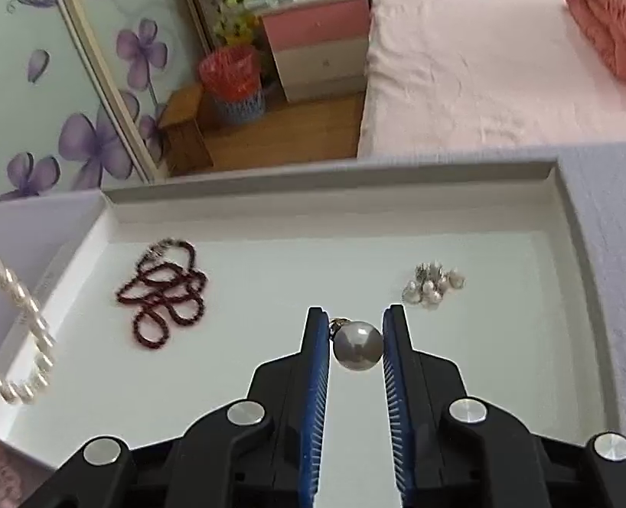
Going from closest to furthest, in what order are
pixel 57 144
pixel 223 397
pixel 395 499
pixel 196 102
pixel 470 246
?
pixel 395 499, pixel 223 397, pixel 470 246, pixel 57 144, pixel 196 102

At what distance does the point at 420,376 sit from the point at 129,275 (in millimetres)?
269

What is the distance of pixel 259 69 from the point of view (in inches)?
73.62

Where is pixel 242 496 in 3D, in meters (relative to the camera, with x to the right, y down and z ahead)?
(-0.012, 0.039, 0.068)

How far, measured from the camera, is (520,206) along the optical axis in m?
0.26

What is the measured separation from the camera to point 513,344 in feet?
0.68

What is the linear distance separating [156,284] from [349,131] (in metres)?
1.50

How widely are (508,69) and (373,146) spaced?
16.15 inches

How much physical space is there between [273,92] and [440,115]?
51.80 inches

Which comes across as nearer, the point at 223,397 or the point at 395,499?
the point at 395,499

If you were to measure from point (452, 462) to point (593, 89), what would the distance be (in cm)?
103.1

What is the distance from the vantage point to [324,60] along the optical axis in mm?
1813

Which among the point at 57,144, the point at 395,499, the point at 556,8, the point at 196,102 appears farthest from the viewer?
the point at 196,102

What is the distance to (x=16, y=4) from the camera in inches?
40.89

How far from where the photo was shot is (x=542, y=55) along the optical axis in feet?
3.19

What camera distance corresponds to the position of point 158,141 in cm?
177.2

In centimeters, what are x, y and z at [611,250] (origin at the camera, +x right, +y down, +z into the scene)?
(16.7, 0.2, 22.7)

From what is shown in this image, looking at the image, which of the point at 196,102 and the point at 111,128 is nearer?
the point at 111,128

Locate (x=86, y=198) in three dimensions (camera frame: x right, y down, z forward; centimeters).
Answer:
(-21.6, -4.7, 41.0)

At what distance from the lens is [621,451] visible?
61 millimetres

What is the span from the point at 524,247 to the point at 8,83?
4.471 feet

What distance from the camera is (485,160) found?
0.26 m

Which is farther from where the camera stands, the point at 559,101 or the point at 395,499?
the point at 559,101
